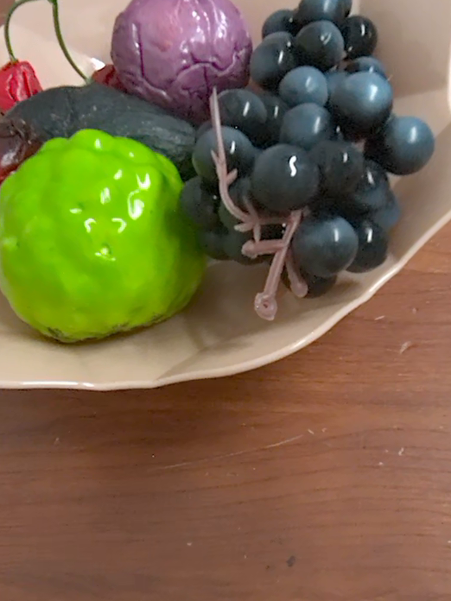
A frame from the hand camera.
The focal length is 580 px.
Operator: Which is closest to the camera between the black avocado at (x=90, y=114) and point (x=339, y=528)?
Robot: point (x=339, y=528)
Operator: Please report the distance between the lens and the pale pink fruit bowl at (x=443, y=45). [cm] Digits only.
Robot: 24.4
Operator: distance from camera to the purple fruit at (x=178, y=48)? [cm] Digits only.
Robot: 26.7
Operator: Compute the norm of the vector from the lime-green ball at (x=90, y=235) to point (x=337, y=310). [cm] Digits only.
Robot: 8.7
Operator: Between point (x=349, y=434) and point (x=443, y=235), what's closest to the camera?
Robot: point (x=349, y=434)
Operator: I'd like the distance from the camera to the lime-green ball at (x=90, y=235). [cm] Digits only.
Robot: 21.3
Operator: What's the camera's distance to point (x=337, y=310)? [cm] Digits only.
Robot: 19.0
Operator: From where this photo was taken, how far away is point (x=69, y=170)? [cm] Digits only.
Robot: 21.7
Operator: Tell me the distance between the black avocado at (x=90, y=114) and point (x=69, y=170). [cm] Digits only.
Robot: 6.0
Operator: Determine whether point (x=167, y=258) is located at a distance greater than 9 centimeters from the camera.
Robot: Yep.
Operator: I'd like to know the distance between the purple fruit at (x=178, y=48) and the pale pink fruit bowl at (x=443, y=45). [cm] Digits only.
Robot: 10.4
